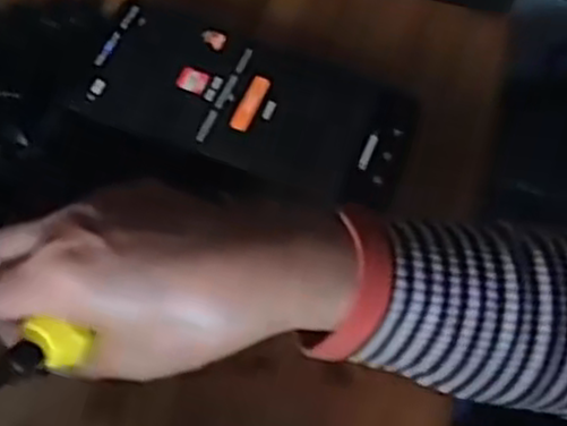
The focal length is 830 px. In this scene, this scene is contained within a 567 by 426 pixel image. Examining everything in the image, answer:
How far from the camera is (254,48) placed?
42.4 cm

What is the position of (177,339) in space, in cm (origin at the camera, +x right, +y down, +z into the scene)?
(-3.7, 4.4, 29.4)

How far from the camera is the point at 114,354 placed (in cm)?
30.4

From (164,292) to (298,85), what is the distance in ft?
0.540

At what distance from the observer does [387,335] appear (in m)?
0.310

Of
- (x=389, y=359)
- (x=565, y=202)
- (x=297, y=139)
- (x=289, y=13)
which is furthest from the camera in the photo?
(x=565, y=202)

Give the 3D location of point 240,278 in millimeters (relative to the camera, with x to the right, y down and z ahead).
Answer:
(-15, 22, 286)

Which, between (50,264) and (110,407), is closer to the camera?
(50,264)

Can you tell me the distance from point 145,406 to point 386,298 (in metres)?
0.108

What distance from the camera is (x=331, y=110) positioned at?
411 millimetres

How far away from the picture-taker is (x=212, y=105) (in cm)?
40.5

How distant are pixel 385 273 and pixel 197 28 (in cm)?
19.5

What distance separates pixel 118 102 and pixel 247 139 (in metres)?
0.064

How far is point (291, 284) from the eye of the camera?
0.291m

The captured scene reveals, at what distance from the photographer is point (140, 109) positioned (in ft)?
1.310

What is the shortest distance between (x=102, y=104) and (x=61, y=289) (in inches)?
5.35

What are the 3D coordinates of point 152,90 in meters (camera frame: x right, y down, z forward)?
(-0.064, -0.060, 0.405)

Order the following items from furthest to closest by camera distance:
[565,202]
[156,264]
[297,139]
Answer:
1. [565,202]
2. [297,139]
3. [156,264]

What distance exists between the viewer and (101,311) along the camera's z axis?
290 millimetres

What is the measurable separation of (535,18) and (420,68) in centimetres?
40.9

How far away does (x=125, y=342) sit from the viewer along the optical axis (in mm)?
299

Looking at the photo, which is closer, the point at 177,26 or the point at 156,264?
the point at 156,264

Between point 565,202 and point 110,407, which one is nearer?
point 110,407
